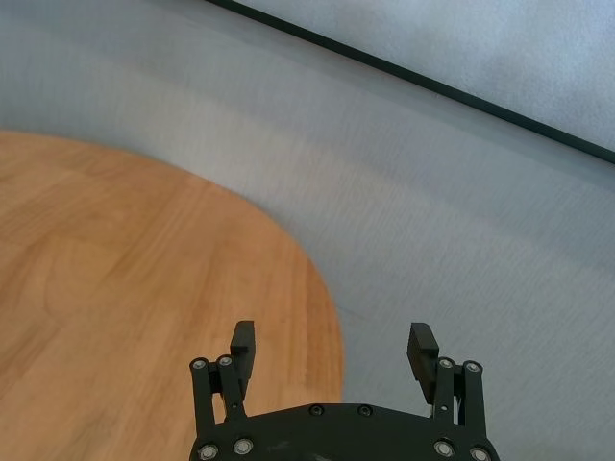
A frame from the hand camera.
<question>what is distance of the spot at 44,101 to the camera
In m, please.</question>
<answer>about 0.620 m</answer>
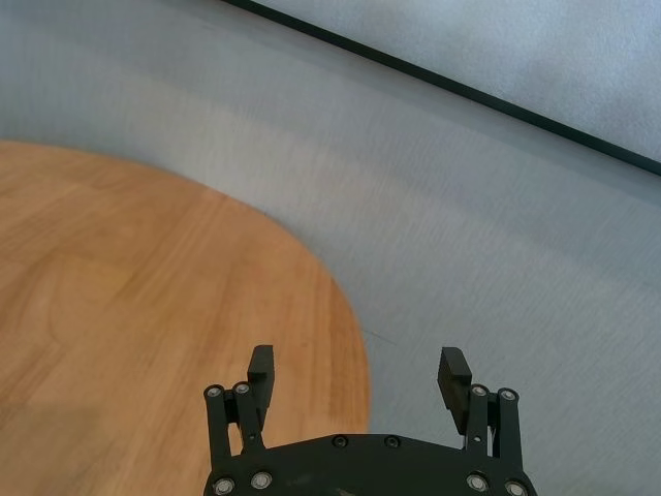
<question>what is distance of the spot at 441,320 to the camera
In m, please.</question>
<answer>about 0.588 m</answer>
